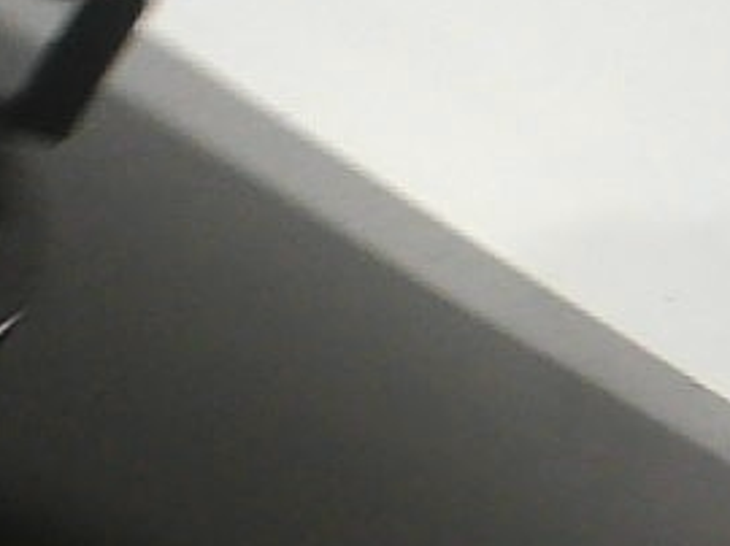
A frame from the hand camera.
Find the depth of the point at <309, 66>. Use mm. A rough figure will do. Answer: 572 millimeters
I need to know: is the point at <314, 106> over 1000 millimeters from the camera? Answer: No
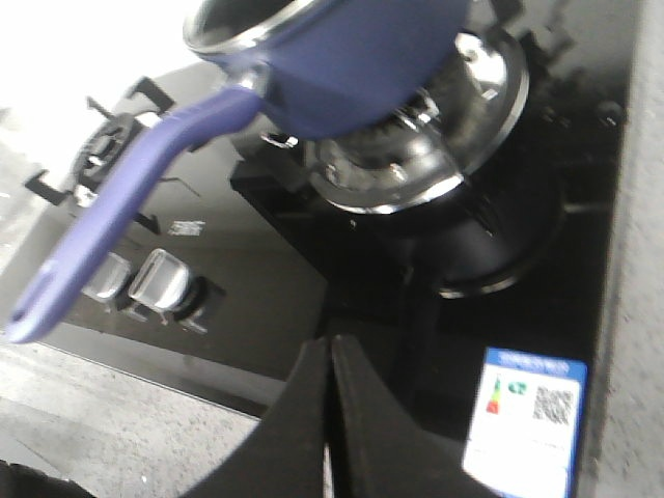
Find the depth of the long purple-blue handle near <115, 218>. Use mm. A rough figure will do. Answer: 219 millimeters
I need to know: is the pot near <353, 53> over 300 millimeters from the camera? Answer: No
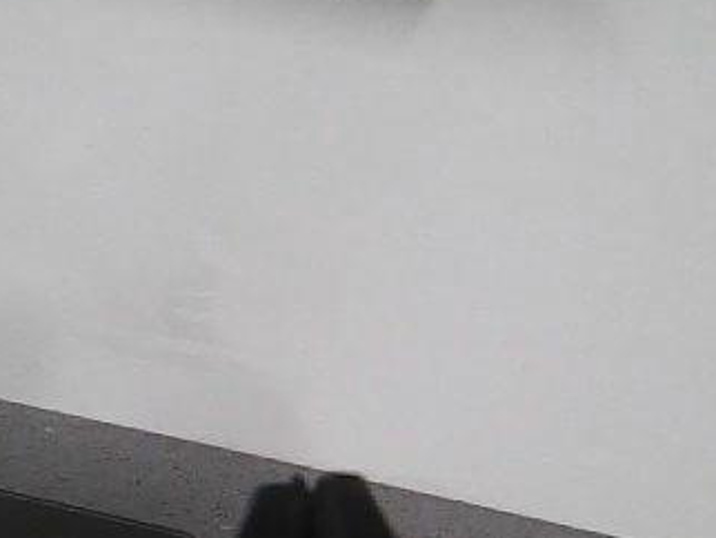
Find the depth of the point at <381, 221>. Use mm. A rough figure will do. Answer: 551 millimeters
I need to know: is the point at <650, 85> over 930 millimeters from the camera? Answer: No
